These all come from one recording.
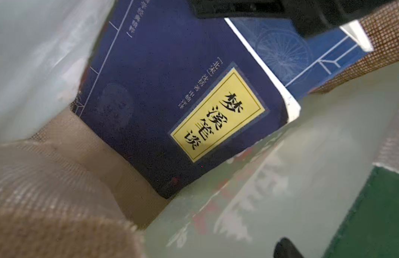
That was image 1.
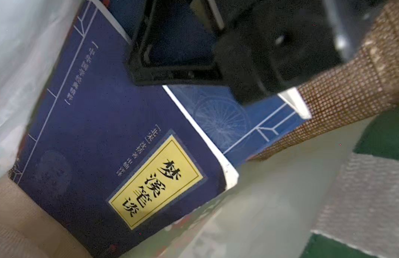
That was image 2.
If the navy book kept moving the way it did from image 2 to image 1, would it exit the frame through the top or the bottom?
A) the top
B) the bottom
A) the top
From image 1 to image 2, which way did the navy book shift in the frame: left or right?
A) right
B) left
B) left
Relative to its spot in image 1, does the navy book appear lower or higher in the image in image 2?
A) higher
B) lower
B) lower
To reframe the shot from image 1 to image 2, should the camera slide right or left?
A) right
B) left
A) right
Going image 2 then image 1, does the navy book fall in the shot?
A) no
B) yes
A) no
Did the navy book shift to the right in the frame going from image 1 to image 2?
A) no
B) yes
A) no
